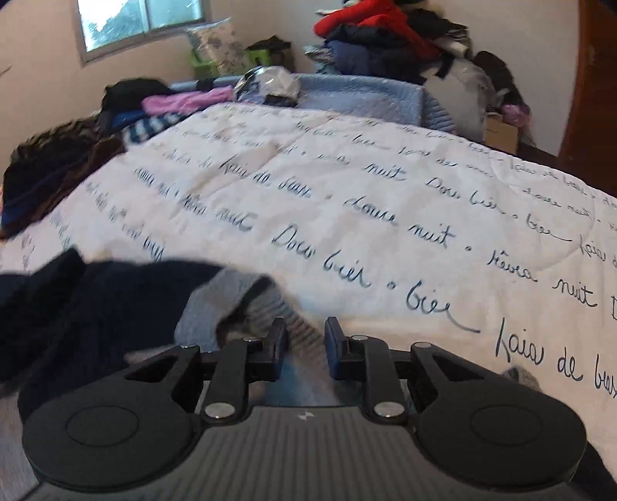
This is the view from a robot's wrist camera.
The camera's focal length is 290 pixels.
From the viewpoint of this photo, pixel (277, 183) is 0.274 meters away.
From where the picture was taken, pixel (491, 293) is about 0.160 meters away.
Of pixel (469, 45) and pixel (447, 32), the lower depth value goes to pixel (447, 32).
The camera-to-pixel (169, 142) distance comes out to 0.410 meters.
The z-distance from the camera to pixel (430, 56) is 1.191 meters.
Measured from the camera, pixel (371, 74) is 1.197 meters away.
